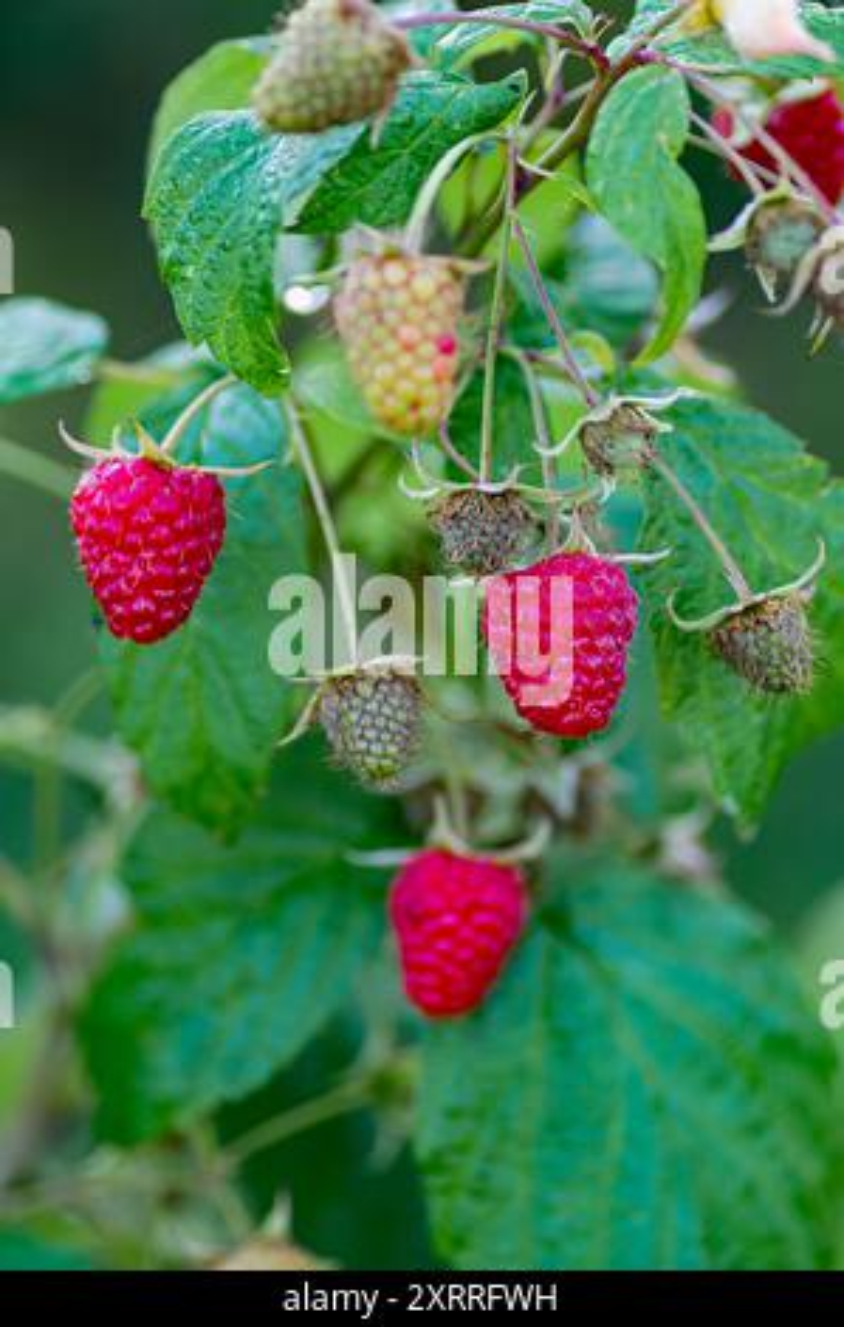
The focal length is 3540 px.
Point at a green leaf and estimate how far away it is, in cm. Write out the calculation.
Pixel: (227, 636)
Endpoints: (187, 811), (255, 399)
Span in the image = √((255 - 187)² + (811 - 399)²) = 418 px
Physical span ≈ 5.3 cm
Depth = focal length × physical span / span in the image = 3540 × 5.3 / 418 = 44.9 cm
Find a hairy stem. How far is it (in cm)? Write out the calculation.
Pixel: (498, 320)
Endpoints: (481, 481), (512, 139)
Span in the image = √((512 - 481)² + (481 - 139)²) = 343 px
Physical span ≈ 3.9 cm
Depth = focal length × physical span / span in the image = 3540 × 3.9 / 343 = 40.3 cm
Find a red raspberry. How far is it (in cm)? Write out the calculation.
Pixel: (148, 540)
Endpoints: (148, 461), (148, 642)
Span in the image = 642 - 461 = 181 px
Physical span ≈ 2.1 cm
Depth = focal length × physical span / span in the image = 3540 × 2.1 / 181 = 41.1 cm
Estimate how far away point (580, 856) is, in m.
0.51
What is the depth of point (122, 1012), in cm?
50.2
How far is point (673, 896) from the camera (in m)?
0.51
